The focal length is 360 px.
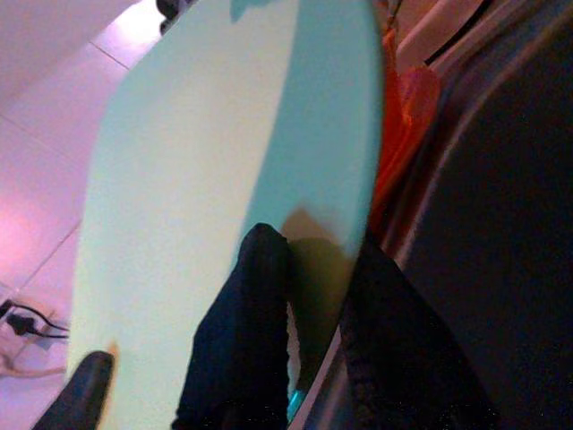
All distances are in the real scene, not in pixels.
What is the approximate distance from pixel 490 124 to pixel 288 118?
0.550ft

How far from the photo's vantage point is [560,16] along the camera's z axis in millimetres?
204

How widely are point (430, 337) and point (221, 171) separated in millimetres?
102

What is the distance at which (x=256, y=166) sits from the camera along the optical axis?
128 mm

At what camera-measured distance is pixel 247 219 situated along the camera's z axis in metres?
0.123

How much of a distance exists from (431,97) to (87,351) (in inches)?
11.70

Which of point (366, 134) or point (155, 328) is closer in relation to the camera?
point (366, 134)

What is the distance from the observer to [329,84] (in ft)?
0.332

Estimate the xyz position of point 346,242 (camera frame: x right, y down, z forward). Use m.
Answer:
(0.013, 0.008, 0.081)

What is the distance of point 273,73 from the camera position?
0.131 m

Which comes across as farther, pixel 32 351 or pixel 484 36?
pixel 32 351

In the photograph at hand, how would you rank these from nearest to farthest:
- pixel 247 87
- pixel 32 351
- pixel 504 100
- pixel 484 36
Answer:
pixel 247 87
pixel 504 100
pixel 484 36
pixel 32 351

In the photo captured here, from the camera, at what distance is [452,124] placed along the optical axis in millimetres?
242

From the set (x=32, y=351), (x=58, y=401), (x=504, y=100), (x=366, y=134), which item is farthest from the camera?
(x=32, y=351)

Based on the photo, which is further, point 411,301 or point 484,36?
point 484,36

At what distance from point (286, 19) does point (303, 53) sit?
0.067 ft

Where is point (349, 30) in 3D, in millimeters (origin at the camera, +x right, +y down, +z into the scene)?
(17, -49, 98)

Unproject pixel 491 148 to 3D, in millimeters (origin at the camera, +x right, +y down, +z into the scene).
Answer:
(127, -37, 221)

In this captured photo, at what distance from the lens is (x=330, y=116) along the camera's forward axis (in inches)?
3.78

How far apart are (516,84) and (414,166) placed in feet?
0.252

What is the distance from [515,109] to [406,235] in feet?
0.337

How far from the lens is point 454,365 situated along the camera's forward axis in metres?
0.060

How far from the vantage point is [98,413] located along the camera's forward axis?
169 millimetres
